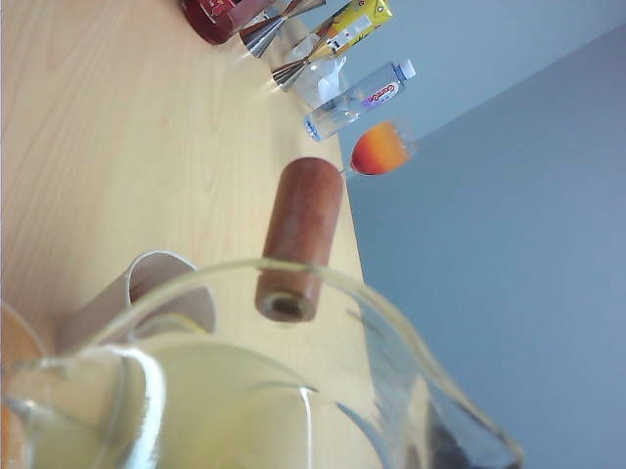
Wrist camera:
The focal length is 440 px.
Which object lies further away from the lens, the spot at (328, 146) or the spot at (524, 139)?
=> The spot at (524, 139)
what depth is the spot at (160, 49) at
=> ~0.60 m
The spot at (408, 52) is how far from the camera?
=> ~2.15 m
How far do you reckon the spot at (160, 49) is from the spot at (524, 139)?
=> ~1.96 m
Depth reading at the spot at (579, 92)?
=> ~2.10 m
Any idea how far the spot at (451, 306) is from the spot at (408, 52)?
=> ~1.22 m
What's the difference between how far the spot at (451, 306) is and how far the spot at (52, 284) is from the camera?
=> ~1.55 m
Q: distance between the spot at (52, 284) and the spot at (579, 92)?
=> ~2.37 m
